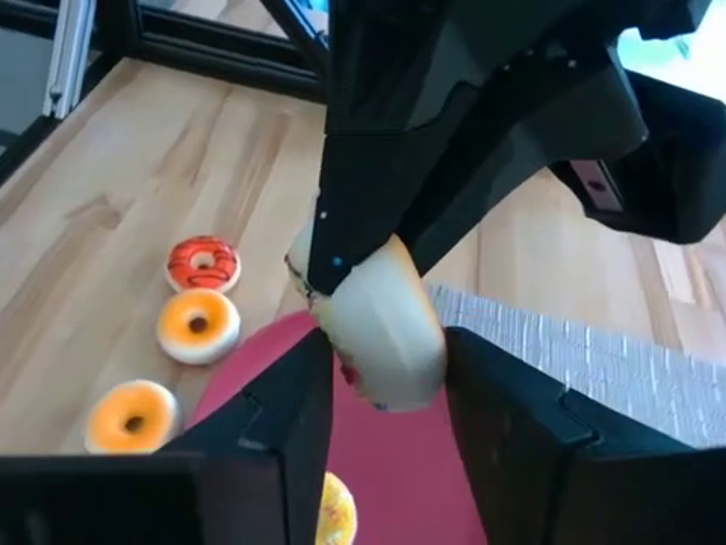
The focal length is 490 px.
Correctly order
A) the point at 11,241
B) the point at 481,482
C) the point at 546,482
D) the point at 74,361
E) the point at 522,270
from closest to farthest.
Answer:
the point at 546,482 → the point at 481,482 → the point at 74,361 → the point at 11,241 → the point at 522,270

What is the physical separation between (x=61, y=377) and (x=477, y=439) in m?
0.284

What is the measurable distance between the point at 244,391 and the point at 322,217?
0.036 metres

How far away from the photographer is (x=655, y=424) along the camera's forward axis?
0.338m

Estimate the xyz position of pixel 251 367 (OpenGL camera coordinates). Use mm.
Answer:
(-67, -57, -295)

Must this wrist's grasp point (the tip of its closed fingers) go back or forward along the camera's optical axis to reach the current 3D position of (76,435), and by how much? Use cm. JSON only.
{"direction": "forward", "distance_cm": 16.1}

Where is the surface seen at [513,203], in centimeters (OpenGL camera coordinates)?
(13.8, 6.3, -45.7)

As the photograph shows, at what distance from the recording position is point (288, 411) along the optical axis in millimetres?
68

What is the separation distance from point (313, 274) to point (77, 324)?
10.81 inches

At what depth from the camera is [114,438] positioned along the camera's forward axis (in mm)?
258

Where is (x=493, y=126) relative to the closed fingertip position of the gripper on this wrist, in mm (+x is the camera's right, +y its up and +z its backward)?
(22, 52, -6)

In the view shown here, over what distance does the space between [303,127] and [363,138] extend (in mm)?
408

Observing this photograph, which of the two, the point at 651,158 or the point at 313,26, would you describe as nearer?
the point at 651,158

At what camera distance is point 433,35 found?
0.079 metres

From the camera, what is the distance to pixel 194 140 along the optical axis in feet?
1.428

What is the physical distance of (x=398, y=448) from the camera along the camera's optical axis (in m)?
0.292

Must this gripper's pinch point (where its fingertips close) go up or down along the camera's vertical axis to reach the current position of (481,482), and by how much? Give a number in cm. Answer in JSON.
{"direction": "down", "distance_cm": 1.9}

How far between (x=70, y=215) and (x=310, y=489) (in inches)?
14.24

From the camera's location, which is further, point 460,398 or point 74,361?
point 74,361

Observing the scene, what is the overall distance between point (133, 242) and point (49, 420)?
0.443ft

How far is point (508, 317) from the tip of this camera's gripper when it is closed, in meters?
0.284

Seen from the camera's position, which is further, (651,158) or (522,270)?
(522,270)

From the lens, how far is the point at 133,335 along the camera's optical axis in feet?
1.026

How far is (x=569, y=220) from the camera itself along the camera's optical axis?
457mm

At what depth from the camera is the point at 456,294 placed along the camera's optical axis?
0.379 m

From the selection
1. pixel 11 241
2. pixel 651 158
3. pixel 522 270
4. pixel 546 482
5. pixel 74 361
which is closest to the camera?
pixel 546 482

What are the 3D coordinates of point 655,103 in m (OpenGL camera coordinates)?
(0.086, 0.050, -0.146)
